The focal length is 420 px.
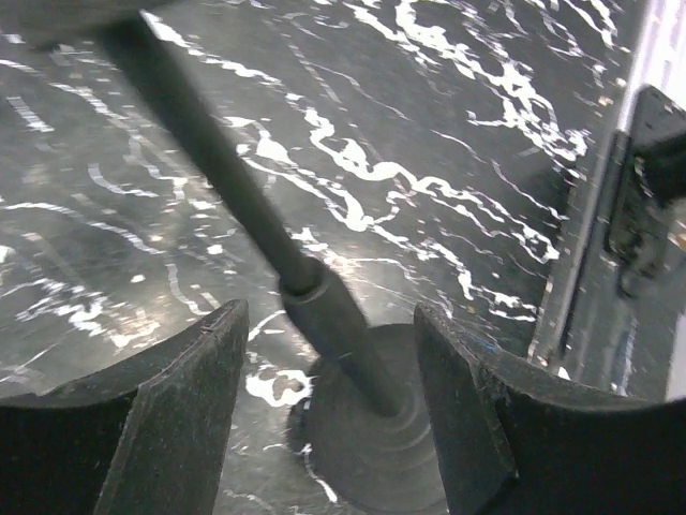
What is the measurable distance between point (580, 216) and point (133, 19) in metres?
0.410

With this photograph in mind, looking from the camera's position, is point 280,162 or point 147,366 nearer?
point 147,366

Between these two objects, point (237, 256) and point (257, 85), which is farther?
point (257, 85)

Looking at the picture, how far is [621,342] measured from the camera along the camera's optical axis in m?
0.374

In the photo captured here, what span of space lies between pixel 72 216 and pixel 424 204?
0.240 meters

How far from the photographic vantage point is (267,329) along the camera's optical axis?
27.3cm

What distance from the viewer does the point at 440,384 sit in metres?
0.114

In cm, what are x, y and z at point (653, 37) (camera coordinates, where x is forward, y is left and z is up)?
(46.3, -35.5, 24.9)

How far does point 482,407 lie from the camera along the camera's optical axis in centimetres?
8.2

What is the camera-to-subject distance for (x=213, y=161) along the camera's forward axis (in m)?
0.090

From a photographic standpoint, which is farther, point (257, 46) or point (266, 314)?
point (257, 46)

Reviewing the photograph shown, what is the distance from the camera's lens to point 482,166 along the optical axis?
35.2 centimetres

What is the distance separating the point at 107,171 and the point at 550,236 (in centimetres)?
34.8

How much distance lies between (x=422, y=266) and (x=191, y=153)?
251 millimetres

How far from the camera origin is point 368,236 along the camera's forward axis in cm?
30.7

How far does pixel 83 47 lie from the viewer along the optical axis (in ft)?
0.861

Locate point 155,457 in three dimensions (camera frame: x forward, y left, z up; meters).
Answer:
(0.074, 0.032, -0.035)

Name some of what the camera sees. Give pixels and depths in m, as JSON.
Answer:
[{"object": "pole", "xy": [214, 160], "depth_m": 0.090}]
